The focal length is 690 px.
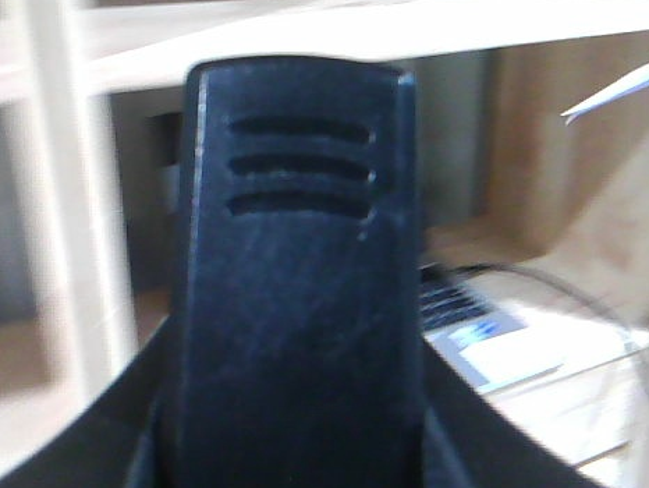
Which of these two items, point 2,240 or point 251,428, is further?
point 2,240

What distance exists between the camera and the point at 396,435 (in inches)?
3.39

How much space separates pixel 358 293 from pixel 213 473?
2.7cm

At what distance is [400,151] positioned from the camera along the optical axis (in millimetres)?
93

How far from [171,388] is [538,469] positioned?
0.136ft

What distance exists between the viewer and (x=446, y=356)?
682 mm

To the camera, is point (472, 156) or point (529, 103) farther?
point (472, 156)

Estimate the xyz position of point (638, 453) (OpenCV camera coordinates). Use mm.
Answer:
(346, 230, 812)

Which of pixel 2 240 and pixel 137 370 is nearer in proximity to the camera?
pixel 137 370

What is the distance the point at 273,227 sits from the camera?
89 mm

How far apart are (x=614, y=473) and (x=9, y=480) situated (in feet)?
2.821

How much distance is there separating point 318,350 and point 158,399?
2.0cm

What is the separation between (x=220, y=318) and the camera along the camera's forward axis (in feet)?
0.280

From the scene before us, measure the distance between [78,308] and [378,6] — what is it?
0.337 meters

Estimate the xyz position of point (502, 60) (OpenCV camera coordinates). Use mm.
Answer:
(227, -234, 881)

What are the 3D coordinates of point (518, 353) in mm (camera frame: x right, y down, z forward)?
(189, 106, 703)

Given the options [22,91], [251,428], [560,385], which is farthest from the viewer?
[560,385]

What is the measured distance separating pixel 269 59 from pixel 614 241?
0.772 m

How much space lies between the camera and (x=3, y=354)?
2.259ft

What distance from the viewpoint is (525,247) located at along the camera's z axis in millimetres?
909

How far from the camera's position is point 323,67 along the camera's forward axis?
0.298ft

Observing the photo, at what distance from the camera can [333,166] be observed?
0.300ft

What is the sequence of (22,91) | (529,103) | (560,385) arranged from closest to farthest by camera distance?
(22,91), (560,385), (529,103)
